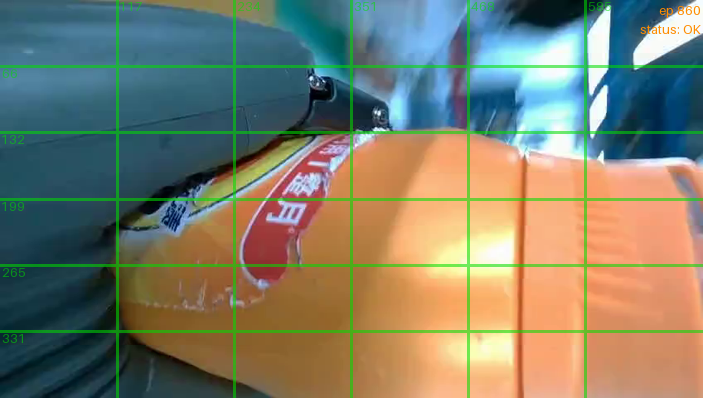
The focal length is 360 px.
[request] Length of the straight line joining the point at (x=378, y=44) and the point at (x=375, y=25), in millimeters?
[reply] They're about 51 mm apart.
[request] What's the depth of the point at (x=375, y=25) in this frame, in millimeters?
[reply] The camera is 761 mm from the point at (x=375, y=25).
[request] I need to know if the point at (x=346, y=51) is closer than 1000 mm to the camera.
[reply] Yep
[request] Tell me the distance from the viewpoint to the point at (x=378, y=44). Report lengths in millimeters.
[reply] It's about 807 mm away.
